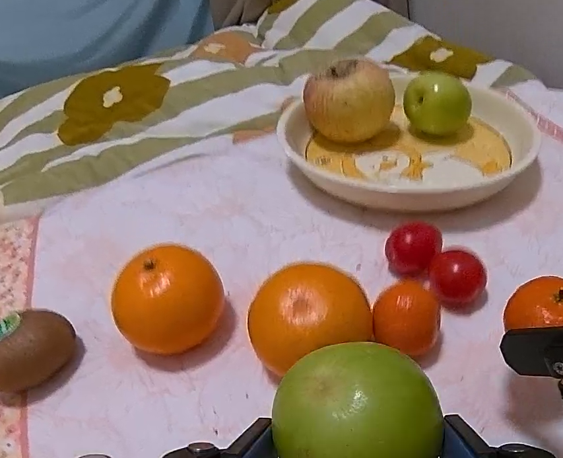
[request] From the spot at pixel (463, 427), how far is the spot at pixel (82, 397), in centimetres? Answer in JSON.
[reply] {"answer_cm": 20.7}
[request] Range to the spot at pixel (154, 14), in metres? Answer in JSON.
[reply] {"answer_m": 1.434}
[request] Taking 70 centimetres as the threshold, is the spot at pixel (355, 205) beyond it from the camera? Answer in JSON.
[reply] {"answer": false}
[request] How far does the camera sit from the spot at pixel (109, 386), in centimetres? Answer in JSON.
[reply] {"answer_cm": 24.9}
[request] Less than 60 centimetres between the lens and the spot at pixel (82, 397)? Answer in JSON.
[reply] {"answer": true}
